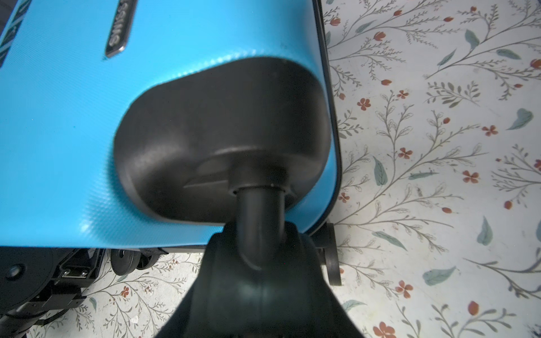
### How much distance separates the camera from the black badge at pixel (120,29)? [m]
0.090

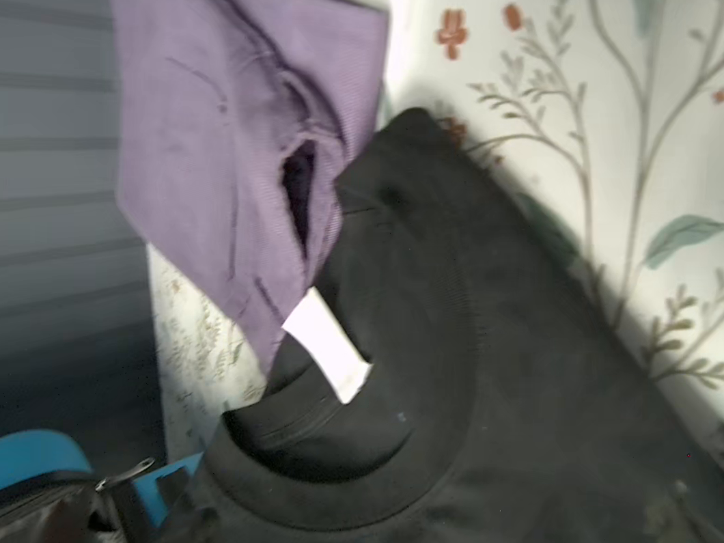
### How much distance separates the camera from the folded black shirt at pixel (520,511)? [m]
0.169

